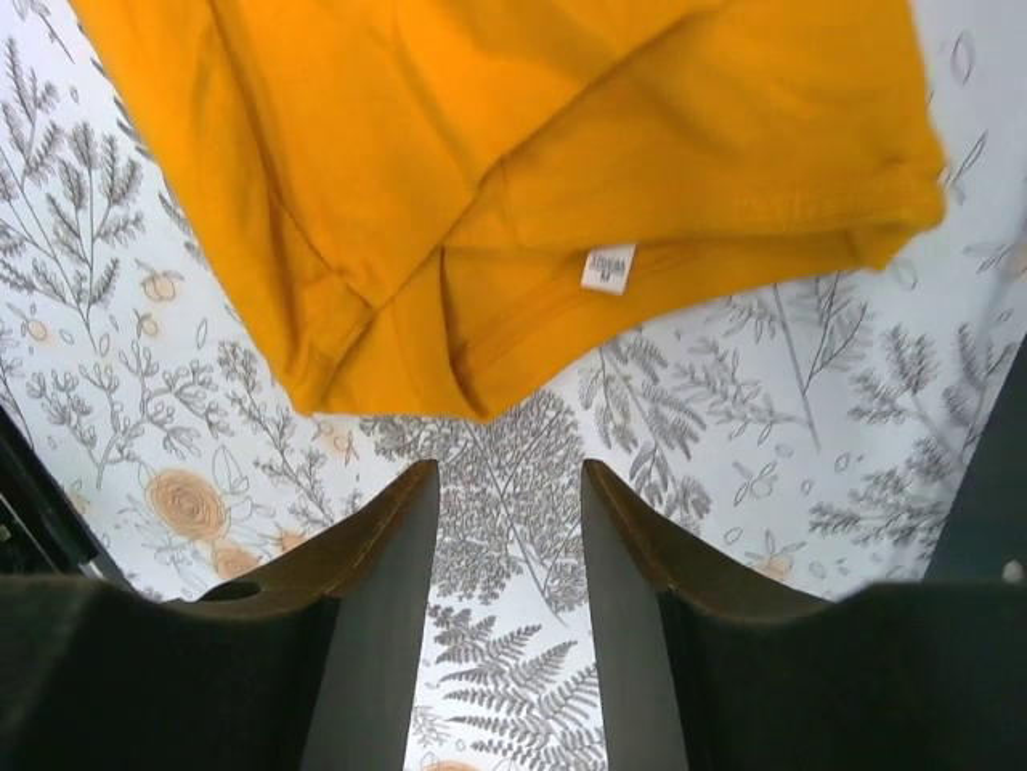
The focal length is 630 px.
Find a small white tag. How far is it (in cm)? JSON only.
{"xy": [607, 265], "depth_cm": 19.8}
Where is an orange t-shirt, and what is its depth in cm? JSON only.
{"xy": [401, 175], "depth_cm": 19.4}
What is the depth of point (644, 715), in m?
0.073
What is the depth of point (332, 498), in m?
0.273
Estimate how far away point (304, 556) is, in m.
0.088
